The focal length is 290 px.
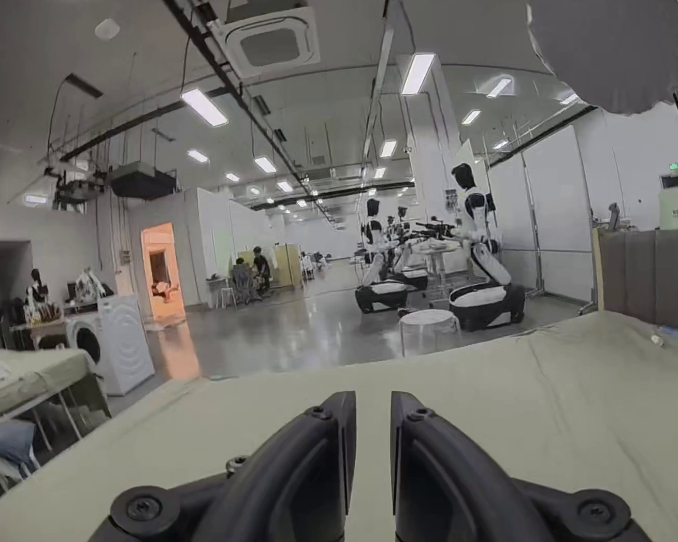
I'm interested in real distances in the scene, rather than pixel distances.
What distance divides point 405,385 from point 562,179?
9.285 feet

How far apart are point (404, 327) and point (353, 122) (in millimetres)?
7857

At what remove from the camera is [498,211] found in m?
3.934

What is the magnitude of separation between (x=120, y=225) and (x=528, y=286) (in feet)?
29.725

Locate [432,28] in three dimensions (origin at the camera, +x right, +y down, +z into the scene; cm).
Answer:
(170.1, -487.2, 433.7)

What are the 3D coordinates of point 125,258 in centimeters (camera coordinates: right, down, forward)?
(-573.3, -31.4, 659.6)

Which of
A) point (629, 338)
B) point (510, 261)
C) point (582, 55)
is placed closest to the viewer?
point (629, 338)

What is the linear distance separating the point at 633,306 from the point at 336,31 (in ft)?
20.308

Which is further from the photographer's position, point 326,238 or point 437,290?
point 326,238

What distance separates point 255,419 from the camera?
75.9 centimetres

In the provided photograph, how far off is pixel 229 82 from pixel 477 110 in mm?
7101

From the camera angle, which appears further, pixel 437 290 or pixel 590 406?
pixel 437 290

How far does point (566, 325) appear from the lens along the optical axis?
3.142ft

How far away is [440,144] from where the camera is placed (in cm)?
588.0

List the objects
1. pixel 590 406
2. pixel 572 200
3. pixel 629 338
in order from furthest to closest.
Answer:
pixel 572 200 > pixel 629 338 > pixel 590 406

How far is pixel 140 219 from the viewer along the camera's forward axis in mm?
6866

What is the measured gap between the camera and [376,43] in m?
4.926

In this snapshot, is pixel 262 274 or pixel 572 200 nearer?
pixel 572 200

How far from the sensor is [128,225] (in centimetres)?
680.2

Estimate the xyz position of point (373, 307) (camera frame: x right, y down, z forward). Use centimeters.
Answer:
(48.2, 51.0, 408.3)

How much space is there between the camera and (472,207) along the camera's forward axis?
237.5 centimetres

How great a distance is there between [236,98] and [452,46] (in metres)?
4.774

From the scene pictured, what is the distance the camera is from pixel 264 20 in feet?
7.100
